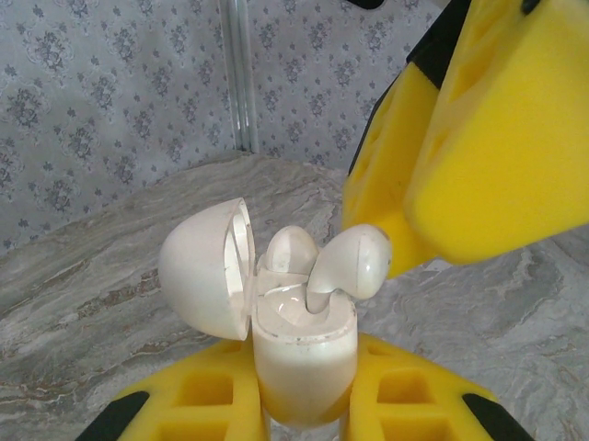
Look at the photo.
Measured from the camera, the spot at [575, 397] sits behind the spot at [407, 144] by 7 in.
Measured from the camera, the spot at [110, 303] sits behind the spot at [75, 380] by 3 in.
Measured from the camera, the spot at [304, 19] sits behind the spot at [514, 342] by 14 in.
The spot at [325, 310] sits 3 in from the camera.
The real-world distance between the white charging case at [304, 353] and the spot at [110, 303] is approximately 15 in.
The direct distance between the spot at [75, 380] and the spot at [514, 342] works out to 15 in.
